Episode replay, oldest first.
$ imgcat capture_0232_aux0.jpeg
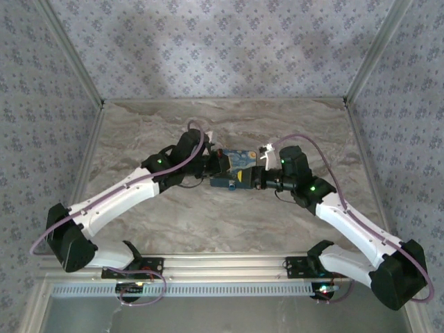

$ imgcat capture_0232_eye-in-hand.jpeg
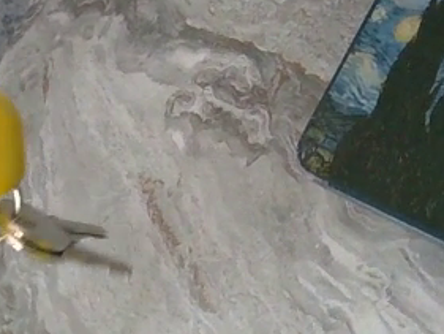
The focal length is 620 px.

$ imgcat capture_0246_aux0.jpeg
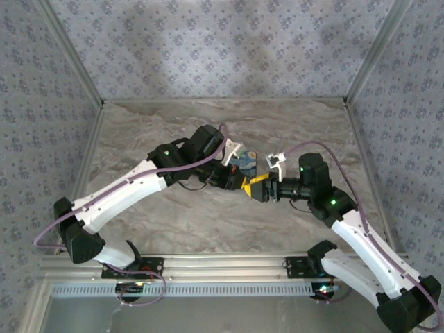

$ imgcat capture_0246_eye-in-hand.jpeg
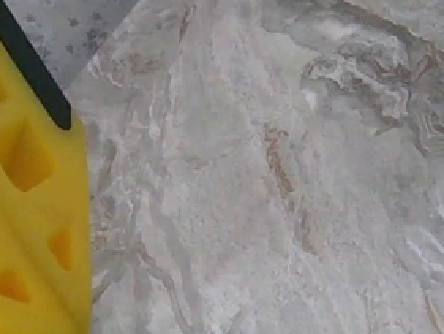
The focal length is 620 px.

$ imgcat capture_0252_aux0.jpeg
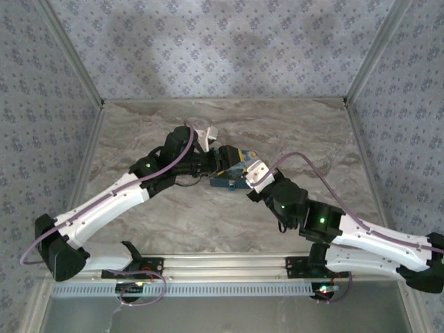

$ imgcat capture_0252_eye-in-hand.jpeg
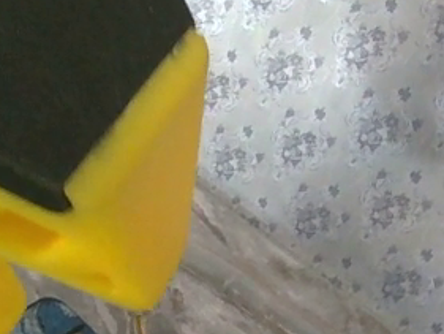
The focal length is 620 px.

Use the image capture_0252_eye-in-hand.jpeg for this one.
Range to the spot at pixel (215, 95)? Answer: Maybe 720 mm.
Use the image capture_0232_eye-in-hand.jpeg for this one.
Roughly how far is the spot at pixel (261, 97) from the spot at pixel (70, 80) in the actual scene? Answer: Just about 227 mm.
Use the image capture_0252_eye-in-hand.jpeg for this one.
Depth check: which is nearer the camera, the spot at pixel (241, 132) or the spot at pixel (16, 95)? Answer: Closer: the spot at pixel (16, 95)
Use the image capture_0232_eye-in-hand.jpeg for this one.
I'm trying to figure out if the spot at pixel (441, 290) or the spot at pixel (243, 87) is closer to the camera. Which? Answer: I'd say the spot at pixel (441, 290).
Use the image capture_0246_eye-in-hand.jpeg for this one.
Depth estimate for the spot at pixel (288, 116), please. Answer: 473 mm from the camera.
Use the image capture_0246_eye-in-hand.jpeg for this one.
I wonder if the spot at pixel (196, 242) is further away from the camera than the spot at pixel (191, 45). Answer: No
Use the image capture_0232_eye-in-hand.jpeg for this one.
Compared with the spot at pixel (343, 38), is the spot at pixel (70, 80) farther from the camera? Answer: Yes
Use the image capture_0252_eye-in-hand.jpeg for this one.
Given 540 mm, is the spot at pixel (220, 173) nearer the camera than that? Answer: No
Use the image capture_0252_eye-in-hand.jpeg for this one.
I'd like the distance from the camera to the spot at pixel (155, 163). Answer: I'd say 79 mm.
